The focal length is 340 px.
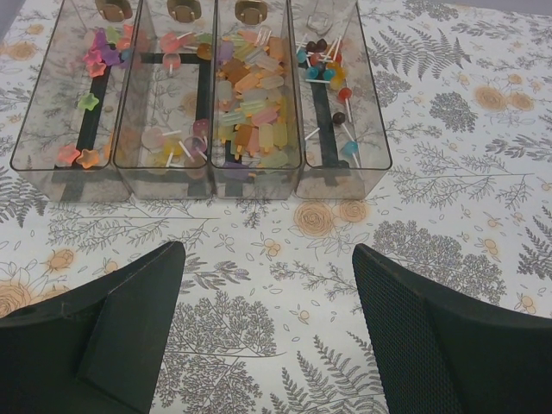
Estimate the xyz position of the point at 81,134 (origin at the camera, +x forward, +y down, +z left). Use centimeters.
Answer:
(35.0, -7.9, 19.6)

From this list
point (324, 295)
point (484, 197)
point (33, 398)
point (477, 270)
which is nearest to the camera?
point (33, 398)

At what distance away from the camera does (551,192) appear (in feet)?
1.20

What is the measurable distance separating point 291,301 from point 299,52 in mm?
298

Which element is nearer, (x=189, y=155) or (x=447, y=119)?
(x=189, y=155)

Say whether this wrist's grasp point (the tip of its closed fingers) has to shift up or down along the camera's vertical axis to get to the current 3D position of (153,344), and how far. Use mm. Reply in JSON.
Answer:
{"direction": "down", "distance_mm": 27}

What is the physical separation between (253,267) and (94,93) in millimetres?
263

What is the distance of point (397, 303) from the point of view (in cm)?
9.8

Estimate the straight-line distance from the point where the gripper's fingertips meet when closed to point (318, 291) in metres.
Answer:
0.17

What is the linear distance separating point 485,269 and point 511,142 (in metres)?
0.17

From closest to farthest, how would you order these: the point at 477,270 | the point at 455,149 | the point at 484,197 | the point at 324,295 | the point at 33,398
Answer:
the point at 33,398, the point at 324,295, the point at 477,270, the point at 484,197, the point at 455,149

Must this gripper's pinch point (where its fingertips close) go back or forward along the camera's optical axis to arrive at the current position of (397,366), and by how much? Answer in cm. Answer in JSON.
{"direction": "back", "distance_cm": 5.2}

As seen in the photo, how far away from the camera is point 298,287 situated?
302 millimetres

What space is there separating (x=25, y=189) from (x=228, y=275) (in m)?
0.21

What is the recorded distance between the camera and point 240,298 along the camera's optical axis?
29.4 cm

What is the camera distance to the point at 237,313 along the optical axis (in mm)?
289

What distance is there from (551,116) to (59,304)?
538 mm

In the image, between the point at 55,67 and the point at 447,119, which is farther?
the point at 447,119

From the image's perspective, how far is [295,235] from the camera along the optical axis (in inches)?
12.70

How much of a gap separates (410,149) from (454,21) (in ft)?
0.81

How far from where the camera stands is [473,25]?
0.48 metres

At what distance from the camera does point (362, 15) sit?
0.47 metres

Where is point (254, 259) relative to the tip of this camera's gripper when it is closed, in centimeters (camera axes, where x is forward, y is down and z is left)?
(16.0, 2.7, 1.3)

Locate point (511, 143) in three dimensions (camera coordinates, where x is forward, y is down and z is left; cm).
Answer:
(39.0, -7.8, -28.2)

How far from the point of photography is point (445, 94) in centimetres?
41.5

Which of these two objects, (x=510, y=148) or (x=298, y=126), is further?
(x=510, y=148)

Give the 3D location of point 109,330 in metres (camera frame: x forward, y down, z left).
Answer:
(0.083, 0.030, 0.039)
